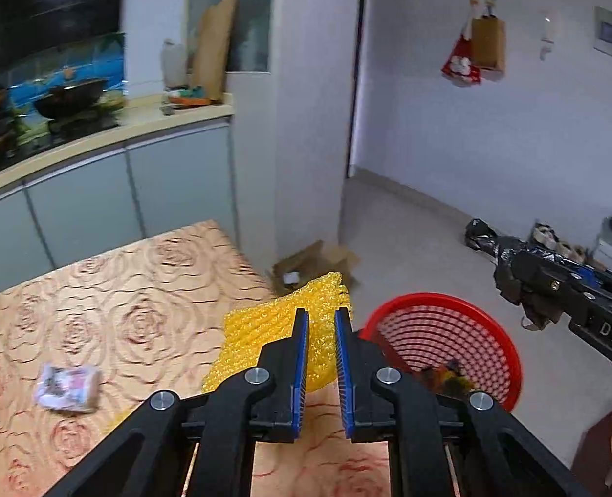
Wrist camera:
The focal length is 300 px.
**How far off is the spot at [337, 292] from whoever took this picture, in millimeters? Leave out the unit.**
139

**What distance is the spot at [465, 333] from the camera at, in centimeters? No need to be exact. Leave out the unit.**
37

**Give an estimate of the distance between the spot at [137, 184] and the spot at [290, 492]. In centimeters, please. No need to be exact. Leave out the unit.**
96

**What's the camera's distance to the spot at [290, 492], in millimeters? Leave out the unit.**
179

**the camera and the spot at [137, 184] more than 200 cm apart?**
no

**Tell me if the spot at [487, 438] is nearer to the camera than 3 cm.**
no

